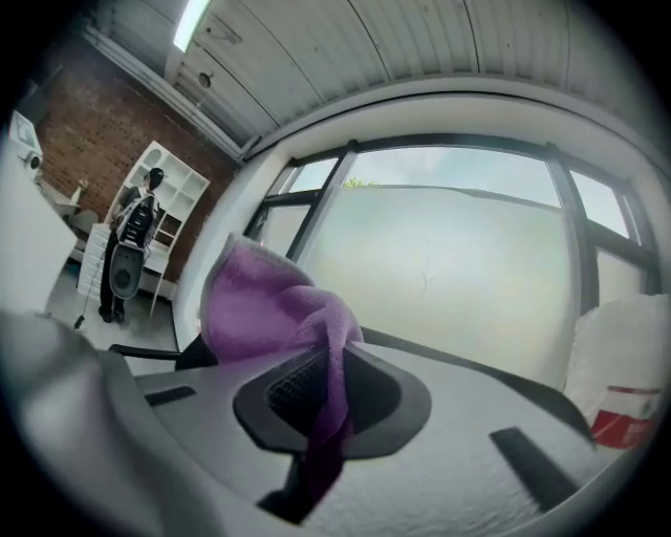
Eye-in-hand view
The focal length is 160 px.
the spot at (258, 173) or the spot at (471, 253) nearer camera: The spot at (471, 253)
camera-to-spot at (199, 234) distance: 2.00 m
the spot at (258, 173) → the spot at (195, 325) length: 1.75 m
depth reading for the spot at (436, 256): 0.73 m
farther target (the spot at (256, 157), the spot at (195, 325)): The spot at (256, 157)
the spot at (336, 258) depth value: 1.03 m
